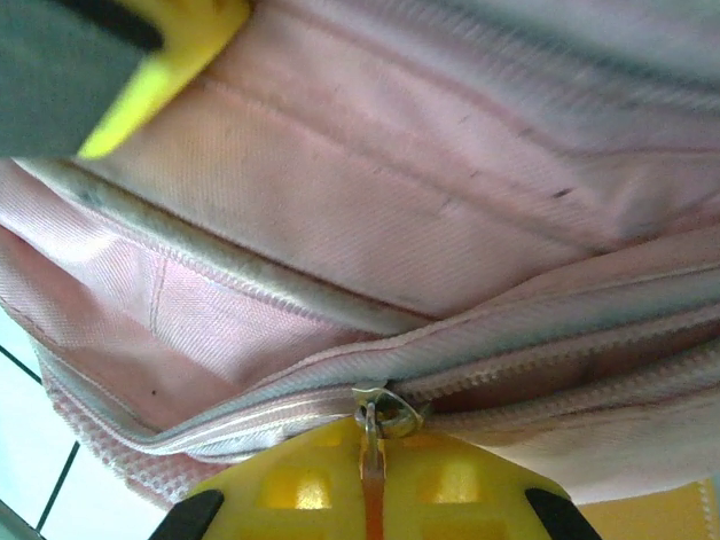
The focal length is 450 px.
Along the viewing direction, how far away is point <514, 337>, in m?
0.079 m
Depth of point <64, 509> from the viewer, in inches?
10.6 in
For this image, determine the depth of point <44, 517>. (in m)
0.275 m
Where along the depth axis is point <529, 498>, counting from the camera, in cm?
6.0 cm
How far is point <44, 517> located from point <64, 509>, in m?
0.020 m
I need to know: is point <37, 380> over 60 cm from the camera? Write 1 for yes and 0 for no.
0
